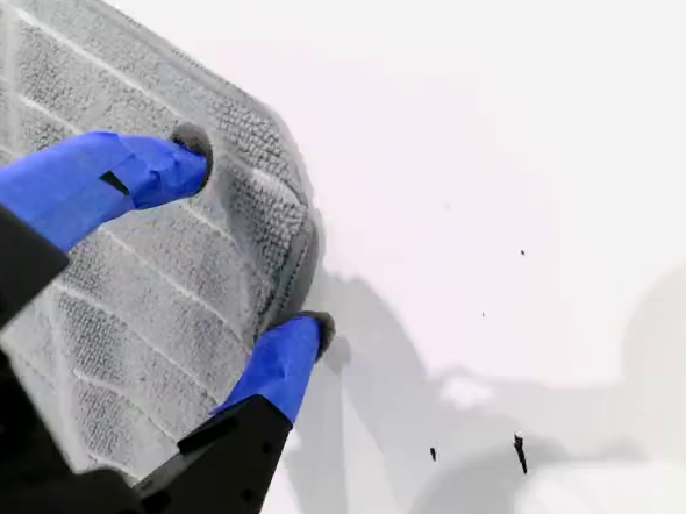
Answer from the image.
Prompt: Estimate the distance that separates point (398, 241) and point (441, 350). (in centimeters) A rough figure will do.
Response: 3

Prompt: closer one? point (311, 462) / point (506, 225)
Response: point (506, 225)

Prompt: How far is point (287, 152) from where the picture was taken (centimeters)? A rough figure will do.
Response: 17

Prompt: Camera distance of point (444, 420) (centimeters)? A rough figure will do.
Response: 16

Prompt: How far is point (451, 370) from where the picture was taken (centimeters)? A rough figure will do.
Response: 15

